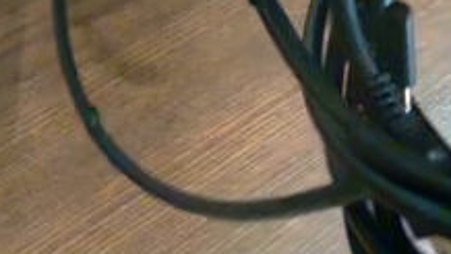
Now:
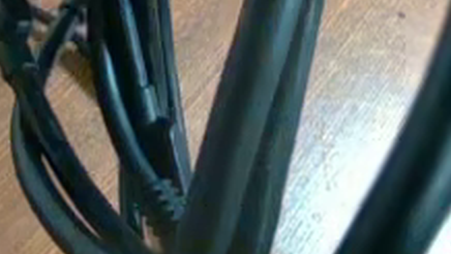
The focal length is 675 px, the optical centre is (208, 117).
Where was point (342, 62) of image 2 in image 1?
out of view
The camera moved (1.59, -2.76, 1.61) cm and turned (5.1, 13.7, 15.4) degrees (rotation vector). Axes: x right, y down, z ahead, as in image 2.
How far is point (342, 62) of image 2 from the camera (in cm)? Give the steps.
Same point in image 1: out of view, so can't triangulate
Depth ≈ 37.0 cm
